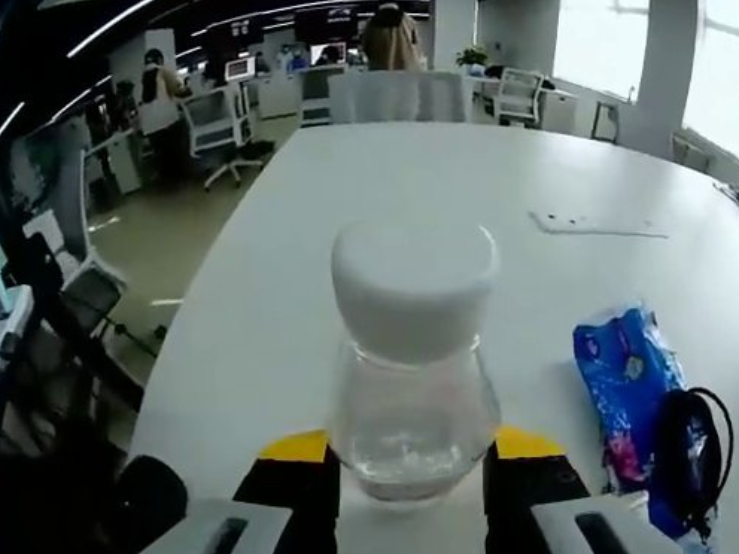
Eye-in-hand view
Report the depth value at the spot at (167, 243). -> 193.0 centimetres
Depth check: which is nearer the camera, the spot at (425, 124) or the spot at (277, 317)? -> the spot at (277, 317)
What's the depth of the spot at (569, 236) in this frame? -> 35.9 centimetres
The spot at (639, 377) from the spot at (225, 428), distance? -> 31.5 centimetres
